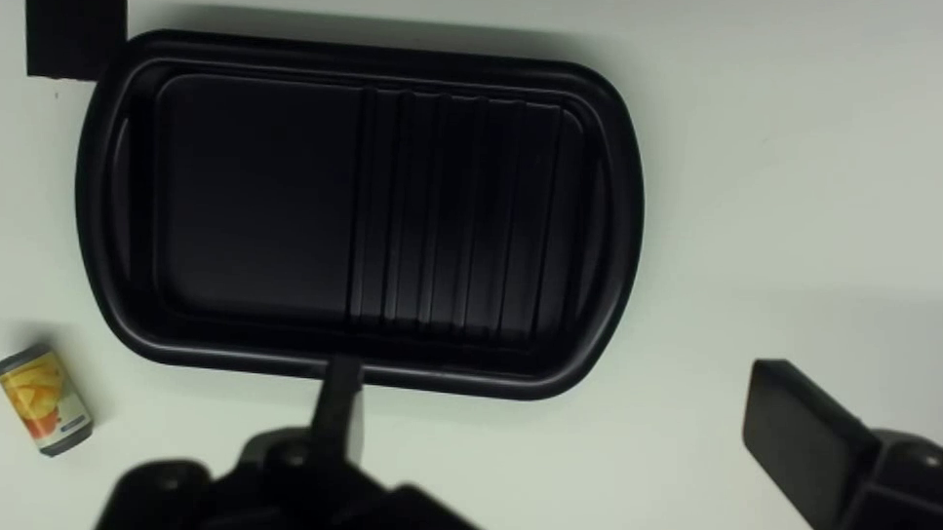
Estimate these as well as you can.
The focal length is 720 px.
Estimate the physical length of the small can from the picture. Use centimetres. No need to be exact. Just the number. 5
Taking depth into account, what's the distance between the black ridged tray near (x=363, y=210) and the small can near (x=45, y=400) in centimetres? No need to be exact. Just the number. 18
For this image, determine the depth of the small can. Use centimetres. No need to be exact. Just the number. 35
